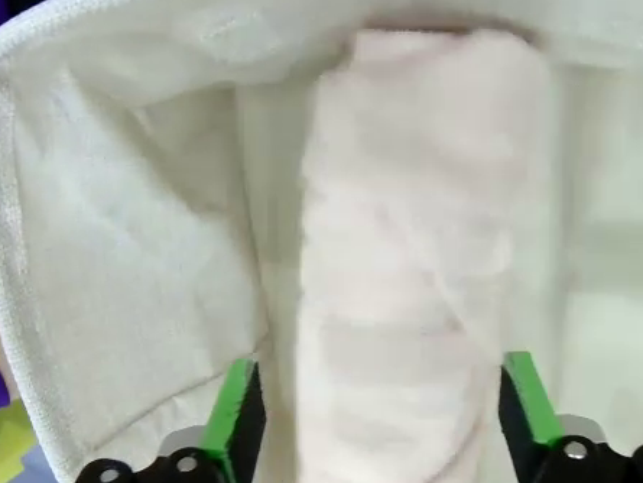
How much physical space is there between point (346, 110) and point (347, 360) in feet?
0.254

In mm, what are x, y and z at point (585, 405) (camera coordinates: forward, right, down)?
(210, 119, 76)

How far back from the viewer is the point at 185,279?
7.68 inches

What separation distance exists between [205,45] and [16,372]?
111 millimetres

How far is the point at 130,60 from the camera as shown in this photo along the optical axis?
13.3 centimetres

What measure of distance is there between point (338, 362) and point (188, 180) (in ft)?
0.286

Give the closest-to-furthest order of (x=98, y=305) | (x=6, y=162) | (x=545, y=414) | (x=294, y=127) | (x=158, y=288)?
1. (x=545, y=414)
2. (x=6, y=162)
3. (x=98, y=305)
4. (x=158, y=288)
5. (x=294, y=127)

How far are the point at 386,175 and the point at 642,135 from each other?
0.350 ft

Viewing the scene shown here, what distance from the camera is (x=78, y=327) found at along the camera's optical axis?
0.511 ft

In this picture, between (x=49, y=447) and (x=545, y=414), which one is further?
(x=49, y=447)

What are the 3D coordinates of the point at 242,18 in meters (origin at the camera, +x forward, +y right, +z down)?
(0.114, -0.019, -0.052)

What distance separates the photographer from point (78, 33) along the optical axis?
0.107m

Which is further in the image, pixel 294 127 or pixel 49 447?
pixel 294 127

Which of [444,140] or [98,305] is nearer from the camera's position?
[444,140]

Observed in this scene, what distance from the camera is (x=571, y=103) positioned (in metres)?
0.176

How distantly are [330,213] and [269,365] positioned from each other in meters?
0.125

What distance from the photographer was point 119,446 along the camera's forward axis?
16.9cm

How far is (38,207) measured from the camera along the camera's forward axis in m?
0.139

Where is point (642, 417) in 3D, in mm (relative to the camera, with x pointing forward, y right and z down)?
(199, 145, 82)

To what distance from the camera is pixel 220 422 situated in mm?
115

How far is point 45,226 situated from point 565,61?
178 mm

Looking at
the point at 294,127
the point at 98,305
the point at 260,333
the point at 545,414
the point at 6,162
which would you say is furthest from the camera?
the point at 260,333

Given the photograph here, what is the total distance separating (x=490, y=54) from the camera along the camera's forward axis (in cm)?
12.5
